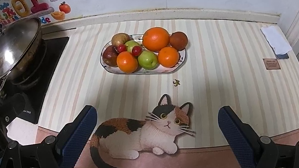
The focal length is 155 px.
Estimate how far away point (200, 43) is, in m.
0.53
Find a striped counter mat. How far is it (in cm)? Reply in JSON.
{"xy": [221, 69], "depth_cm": 45.6}
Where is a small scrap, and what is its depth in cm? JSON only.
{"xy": [177, 83], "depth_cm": 44.1}
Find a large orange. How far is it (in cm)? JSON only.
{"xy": [156, 39], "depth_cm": 45.3}
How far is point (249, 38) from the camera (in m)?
0.52
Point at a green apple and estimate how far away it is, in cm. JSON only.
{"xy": [148, 59], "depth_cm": 43.0}
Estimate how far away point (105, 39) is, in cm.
57.2
